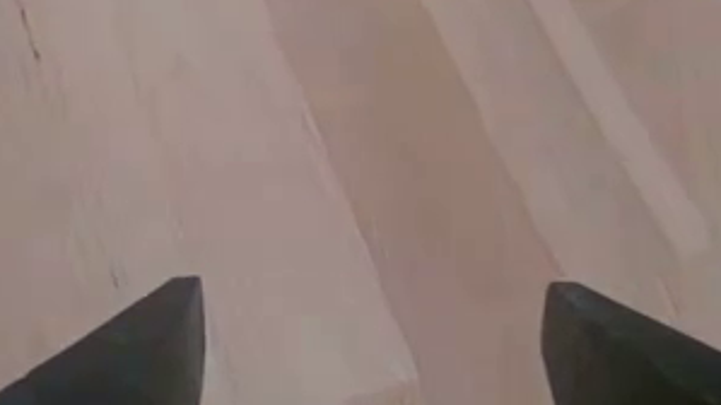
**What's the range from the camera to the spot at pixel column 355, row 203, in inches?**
8.9 inches

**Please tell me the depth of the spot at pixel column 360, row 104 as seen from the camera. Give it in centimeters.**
23.9 centimeters

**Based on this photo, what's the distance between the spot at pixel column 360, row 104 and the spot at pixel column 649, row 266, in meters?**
0.094 meters

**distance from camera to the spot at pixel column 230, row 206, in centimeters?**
22.2 centimeters

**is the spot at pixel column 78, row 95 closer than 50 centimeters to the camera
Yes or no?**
yes

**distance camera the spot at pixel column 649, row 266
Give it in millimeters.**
224 millimeters

